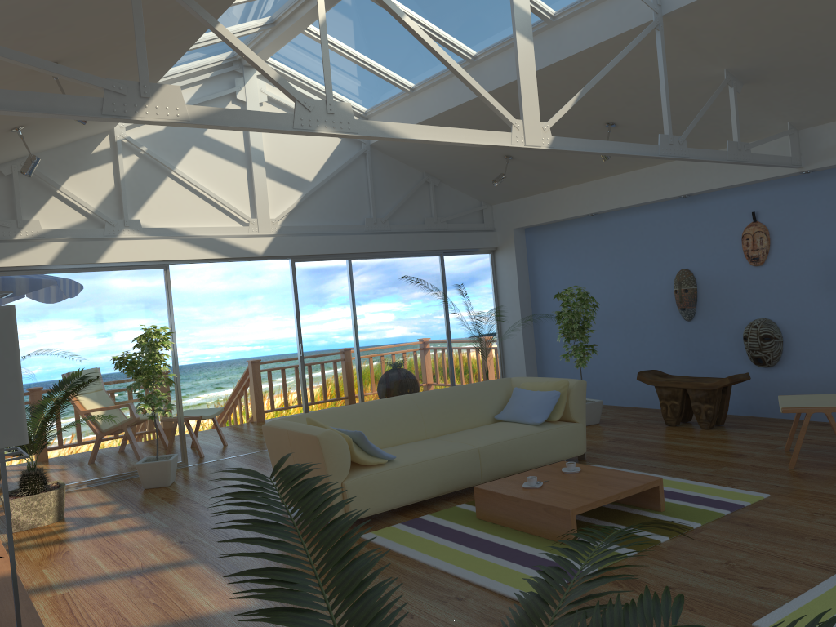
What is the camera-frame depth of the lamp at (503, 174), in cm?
789.3
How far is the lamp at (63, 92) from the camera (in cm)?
409.0
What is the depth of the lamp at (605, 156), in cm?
676.7
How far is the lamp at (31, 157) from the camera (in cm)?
520.8
